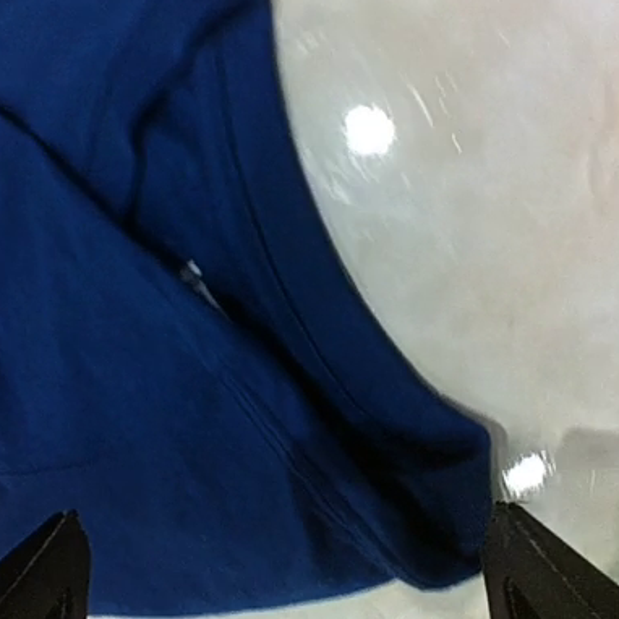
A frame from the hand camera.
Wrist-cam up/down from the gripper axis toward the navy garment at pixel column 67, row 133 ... Up.
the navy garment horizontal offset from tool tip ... Left: 7.4 centimeters.
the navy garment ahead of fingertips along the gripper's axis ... 11.8 centimeters.
